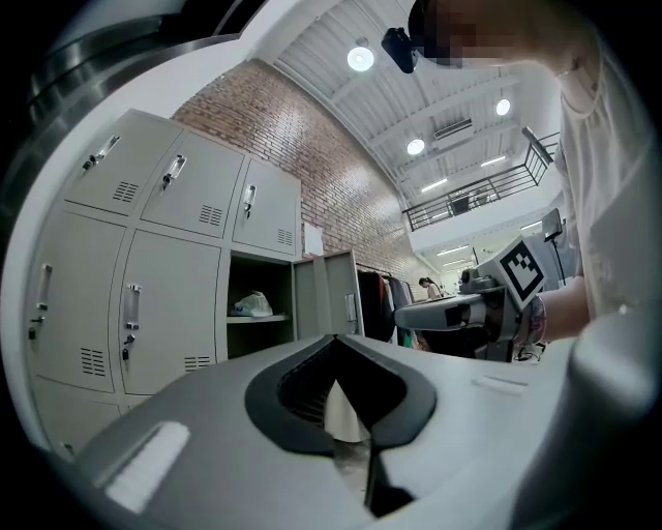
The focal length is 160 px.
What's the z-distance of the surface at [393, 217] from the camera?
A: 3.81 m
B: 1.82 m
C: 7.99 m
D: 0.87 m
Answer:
A
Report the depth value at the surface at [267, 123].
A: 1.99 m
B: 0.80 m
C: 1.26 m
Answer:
C
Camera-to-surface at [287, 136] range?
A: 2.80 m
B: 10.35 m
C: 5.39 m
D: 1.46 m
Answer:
D
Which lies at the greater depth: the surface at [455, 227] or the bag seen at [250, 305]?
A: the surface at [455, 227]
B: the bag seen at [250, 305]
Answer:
A
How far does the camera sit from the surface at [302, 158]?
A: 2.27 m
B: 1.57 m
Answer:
B
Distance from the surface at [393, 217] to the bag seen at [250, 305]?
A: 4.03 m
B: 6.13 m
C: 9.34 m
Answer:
A
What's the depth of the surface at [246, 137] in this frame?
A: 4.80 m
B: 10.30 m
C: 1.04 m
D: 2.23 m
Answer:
C
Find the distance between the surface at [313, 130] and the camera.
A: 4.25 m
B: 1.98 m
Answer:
B
